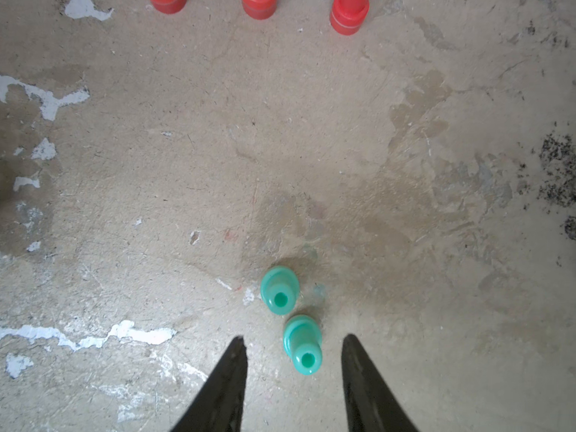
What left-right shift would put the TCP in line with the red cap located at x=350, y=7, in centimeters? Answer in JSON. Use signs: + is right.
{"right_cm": 3.9}
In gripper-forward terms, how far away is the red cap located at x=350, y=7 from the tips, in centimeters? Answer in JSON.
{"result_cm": 15.4}
